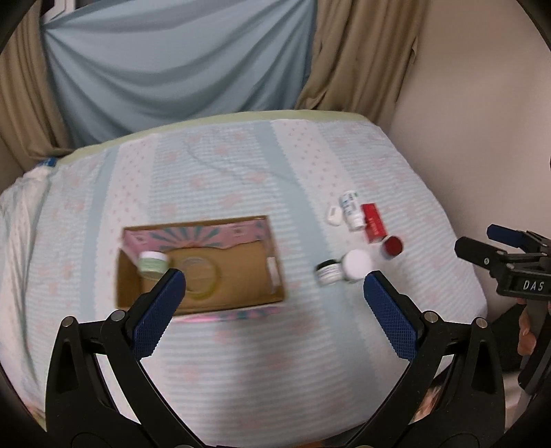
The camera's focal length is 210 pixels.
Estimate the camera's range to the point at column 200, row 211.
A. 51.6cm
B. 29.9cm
A. 51.6cm
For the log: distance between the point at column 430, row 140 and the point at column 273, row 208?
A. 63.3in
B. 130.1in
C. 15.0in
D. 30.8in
D. 30.8in
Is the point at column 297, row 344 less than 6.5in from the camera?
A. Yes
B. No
B. No
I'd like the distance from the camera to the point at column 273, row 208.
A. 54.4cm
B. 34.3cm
A. 54.4cm
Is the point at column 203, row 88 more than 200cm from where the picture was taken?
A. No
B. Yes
A. No
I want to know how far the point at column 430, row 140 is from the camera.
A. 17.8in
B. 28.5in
B. 28.5in
